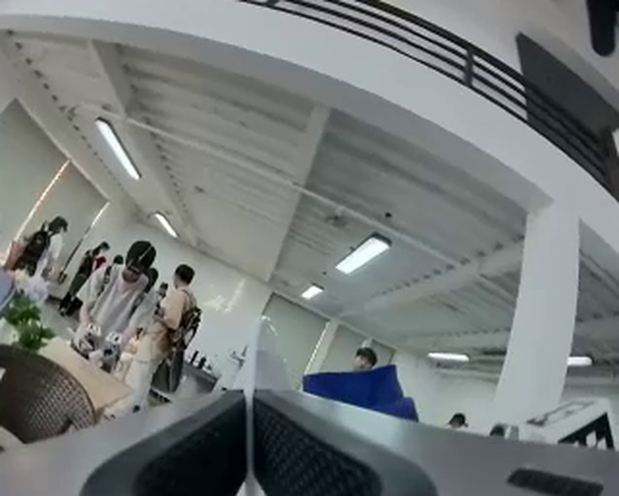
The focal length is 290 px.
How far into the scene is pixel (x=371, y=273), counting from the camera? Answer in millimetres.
4288 mm.

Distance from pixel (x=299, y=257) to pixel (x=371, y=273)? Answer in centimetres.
123.1 cm.

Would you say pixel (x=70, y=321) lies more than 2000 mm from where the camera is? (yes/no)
Yes.

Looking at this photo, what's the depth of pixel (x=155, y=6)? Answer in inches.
55.0 in.

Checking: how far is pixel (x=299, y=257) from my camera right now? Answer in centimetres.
488.3 cm.

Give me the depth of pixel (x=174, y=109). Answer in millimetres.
2434 mm.

